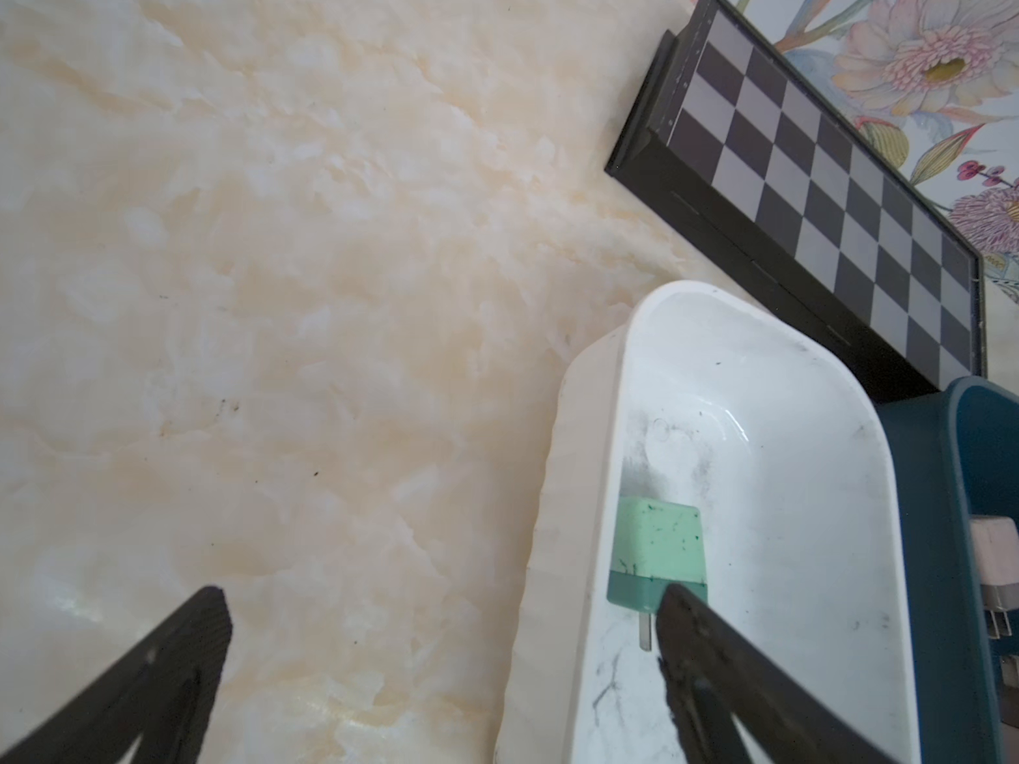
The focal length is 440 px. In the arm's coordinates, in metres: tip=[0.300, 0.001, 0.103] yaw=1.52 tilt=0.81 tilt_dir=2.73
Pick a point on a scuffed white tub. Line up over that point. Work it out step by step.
Scuffed white tub: at (713, 415)
Where the gripper would land: (366, 558)
Gap right in the image ~ 0.209 m
Gap up in the image ~ 0.067 m
Image right, in the arm's axes = (cos(yaw), sin(yaw)) = (cos(1.52), sin(1.52)) = (0.051, 0.999)
Image up, in the arm's axes = (-sin(yaw), cos(yaw)) = (-0.999, 0.051)
Move = gap right * image right + gap up * image up = 0.209 * (0.051, 0.999) + 0.067 * (-0.999, 0.051) = (-0.056, 0.212) m
New position = tip + move = (0.300, 0.001) + (-0.056, 0.212) = (0.244, 0.213) m
Distance to move = sqrt((-0.056)**2 + 0.212**2) = 0.219 m
Lined up to begin with (within 0.02 m)? 0.219 >= 0.02, so no
